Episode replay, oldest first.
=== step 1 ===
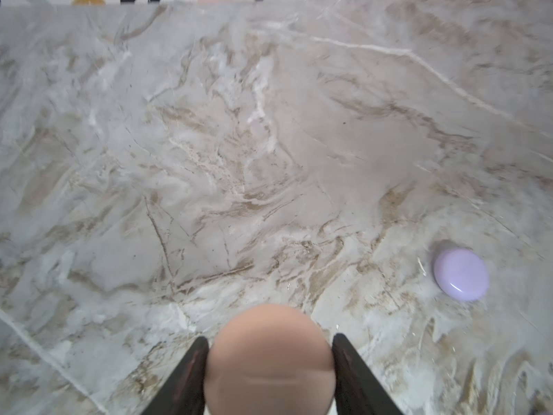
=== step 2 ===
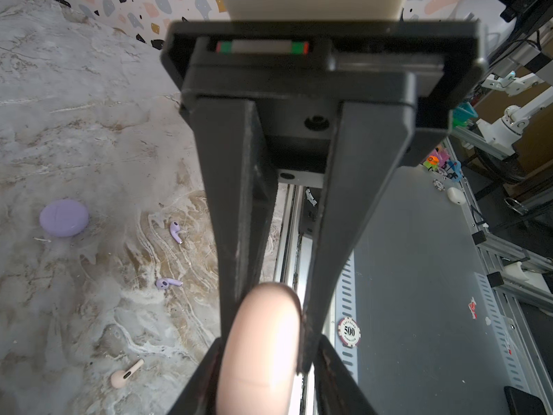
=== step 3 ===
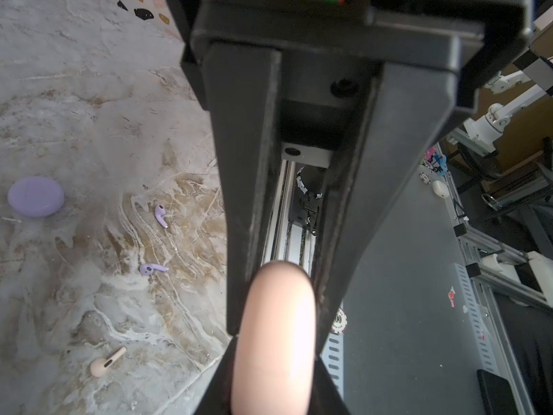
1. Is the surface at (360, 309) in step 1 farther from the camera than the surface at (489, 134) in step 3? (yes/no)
no
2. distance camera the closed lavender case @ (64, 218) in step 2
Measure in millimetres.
290 millimetres
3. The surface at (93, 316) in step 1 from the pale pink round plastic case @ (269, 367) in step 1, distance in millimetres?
224 millimetres
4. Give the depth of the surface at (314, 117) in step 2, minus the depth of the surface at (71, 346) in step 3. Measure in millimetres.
-149 millimetres
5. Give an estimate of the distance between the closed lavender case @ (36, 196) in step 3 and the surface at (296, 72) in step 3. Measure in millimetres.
349 millimetres
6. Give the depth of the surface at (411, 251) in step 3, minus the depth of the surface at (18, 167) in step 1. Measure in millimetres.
288 millimetres
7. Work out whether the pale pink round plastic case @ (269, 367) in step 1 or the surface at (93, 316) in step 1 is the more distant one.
the surface at (93, 316) in step 1
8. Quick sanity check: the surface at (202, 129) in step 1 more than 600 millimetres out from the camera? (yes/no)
no
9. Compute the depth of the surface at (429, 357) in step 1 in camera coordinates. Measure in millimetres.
224 millimetres
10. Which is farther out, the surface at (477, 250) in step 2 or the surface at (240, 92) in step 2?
the surface at (477, 250) in step 2
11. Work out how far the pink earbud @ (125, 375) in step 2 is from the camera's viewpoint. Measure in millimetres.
241 millimetres
